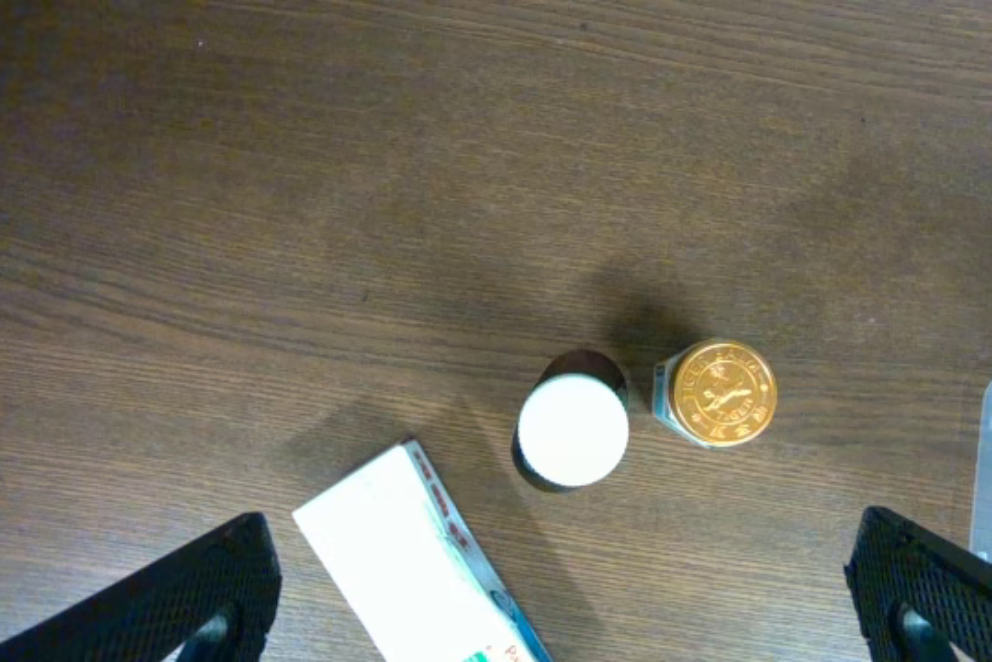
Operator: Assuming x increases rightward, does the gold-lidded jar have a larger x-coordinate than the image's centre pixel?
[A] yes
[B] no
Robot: A
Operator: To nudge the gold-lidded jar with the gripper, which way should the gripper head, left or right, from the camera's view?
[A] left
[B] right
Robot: B
